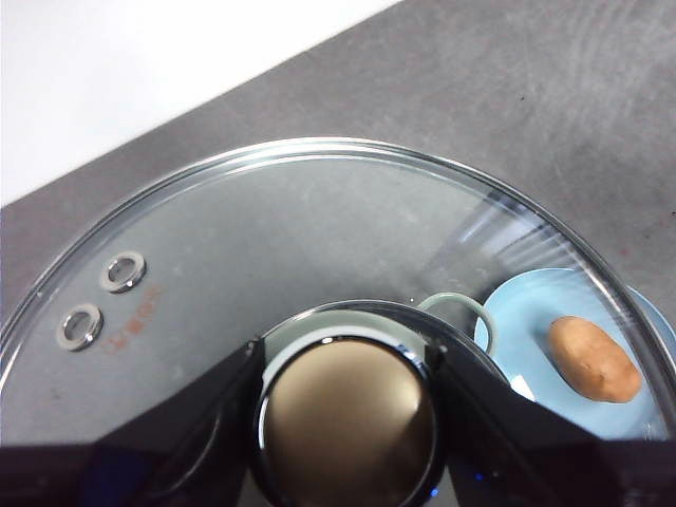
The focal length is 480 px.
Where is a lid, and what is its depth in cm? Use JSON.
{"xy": [264, 232], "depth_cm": 55.2}
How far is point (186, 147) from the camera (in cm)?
67.6
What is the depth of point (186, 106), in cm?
71.0
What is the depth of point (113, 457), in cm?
6.0
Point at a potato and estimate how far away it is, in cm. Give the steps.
Position in the image: (593, 363)
Edge pixels: (569, 383), (611, 340)
Apparent size = √((611 - 569)² + (383 - 340)²) = 60 px
Actual size ≈ 5.6 cm
Distance from the camera = focal length × actual size / apparent size = 480 × 5.6 / 60 = 44.8 cm
